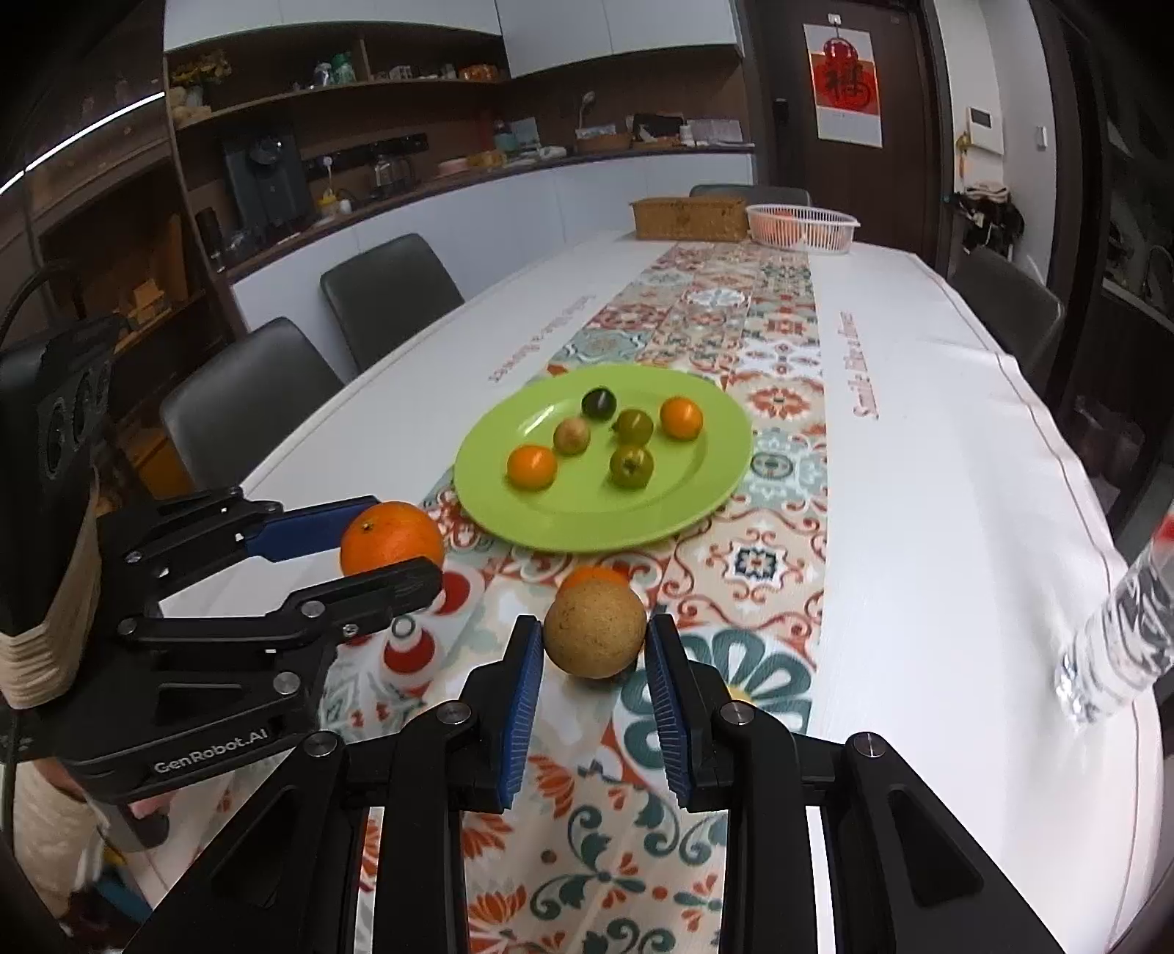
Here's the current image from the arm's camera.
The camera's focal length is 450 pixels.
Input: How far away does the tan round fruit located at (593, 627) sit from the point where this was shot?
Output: 0.105 metres
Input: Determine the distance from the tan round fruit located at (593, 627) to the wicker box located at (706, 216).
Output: 1.014 metres
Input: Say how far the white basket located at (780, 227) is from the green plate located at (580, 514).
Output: 0.853 metres
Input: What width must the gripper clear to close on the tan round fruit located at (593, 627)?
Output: 0.026 metres
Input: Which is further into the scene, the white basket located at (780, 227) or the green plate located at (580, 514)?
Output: The white basket
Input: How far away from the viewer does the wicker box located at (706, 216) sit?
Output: 0.830 metres
